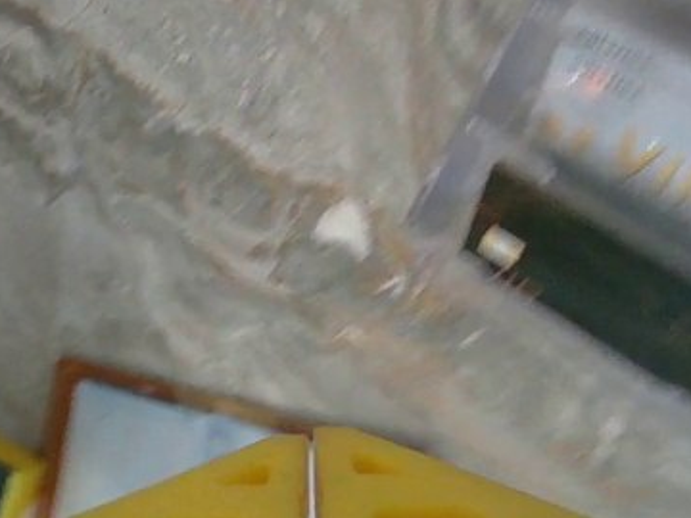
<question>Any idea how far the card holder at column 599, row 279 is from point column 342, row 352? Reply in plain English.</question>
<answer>About 9.7 centimeters apart.</answer>
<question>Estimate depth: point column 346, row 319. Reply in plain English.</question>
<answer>It's roughly 26.3 centimeters from the lens.</answer>
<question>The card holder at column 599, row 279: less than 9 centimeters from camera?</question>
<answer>no</answer>
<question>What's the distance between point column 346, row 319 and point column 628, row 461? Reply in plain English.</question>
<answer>Somewhere around 9.7 centimeters.</answer>
